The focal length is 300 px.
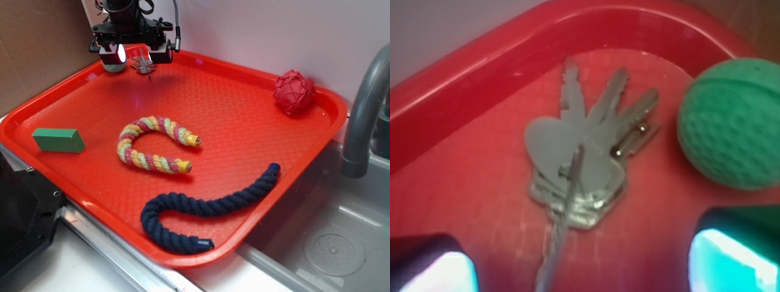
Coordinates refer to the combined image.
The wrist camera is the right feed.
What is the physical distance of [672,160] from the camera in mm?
109

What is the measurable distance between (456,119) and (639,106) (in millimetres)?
66

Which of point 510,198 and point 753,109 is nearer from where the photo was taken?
point 753,109

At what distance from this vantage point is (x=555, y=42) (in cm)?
11.4

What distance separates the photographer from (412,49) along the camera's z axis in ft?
0.30

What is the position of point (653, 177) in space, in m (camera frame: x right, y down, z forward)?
(0.024, 0.011, 0.106)

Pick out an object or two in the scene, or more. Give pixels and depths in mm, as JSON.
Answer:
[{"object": "silver keys", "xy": [578, 156], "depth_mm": 101}, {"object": "teal-green ball", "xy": [746, 123], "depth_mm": 76}, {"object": "red tray", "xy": [493, 61], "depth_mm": 103}]

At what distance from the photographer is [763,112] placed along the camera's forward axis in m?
0.07

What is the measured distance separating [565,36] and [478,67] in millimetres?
36

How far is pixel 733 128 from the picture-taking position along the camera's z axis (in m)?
0.08

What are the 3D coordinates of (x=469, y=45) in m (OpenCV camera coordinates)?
(-0.041, -0.035, 0.103)

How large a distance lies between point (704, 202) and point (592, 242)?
4.2 centimetres

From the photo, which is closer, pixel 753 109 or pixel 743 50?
pixel 753 109

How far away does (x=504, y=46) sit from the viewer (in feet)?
0.34

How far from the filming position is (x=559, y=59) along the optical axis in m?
0.12

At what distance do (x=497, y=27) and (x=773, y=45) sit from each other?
0.10 m

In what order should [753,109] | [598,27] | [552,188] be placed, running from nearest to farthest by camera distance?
[753,109] < [552,188] < [598,27]

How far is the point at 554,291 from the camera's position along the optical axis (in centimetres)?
8.9
